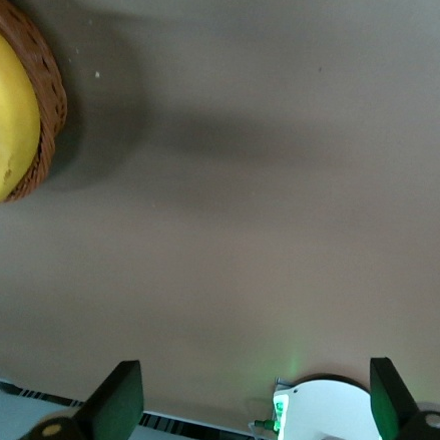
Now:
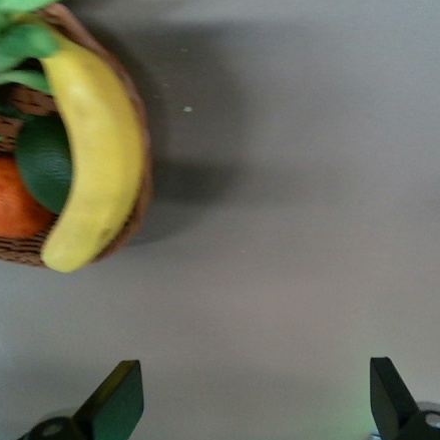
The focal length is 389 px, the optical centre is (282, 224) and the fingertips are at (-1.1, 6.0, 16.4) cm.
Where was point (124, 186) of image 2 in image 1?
[19, 135]
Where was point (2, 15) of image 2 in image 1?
out of view
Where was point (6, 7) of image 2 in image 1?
out of view
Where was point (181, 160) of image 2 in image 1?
[98, 119]
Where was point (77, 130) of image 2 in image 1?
out of view
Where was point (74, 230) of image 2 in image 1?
out of view
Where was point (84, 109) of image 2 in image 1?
out of view
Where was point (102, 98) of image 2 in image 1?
out of view
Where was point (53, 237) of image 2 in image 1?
out of view
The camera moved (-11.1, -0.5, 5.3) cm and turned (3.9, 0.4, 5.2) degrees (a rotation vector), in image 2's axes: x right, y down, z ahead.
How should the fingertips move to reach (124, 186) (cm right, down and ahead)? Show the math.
In image 1: (19, 135)
Lens distortion: small
Corrected for the turn = (19, 135) rotated by (-3.9, -0.4, -5.2) degrees = (12, 186)
Parallax in x = 12 - 124 = -112 px
Pixels from centre = 12 - 282 = -270 px
Depth = (focal length * move right - pixels from centre * move ahead) / parallax = (389 * (-11.1) - (-270) * 5.3) / (-112) = (-4317.9 - (-1431)) / (-112) = -2886.9 / (-112) = 25.8 cm
Right of the camera = (x - centre x) * depth / focal length = (124 - 282) * 25.8 / 389 = -10.5 cm
Down from the camera = (y - centre y) * depth / focal length = (186 - 224) * 25.8 / 389 = -2.5 cm
From the fingertips = (right, down, depth) - fingertips = (-10.5, -2.5, 25.8) - (-1.1, 6.0, 16.4) = (-9.4, -8.5, 9.4) cm
Between the fingers? no
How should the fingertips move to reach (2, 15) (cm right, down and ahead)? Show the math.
In image 1: out of view, so can't triangulate
Depth by eye ~ 21.5 cm
Right of the camera ~ -15.6 cm
Down from the camera ~ -11.7 cm
From the fingertips = (right, down, depth) - fingertips = (-15.6, -11.7, 21.5) - (-1.1, 6.0, 16.4) = (-14.5, -17.7, 5.1) cm
Between the fingers? no
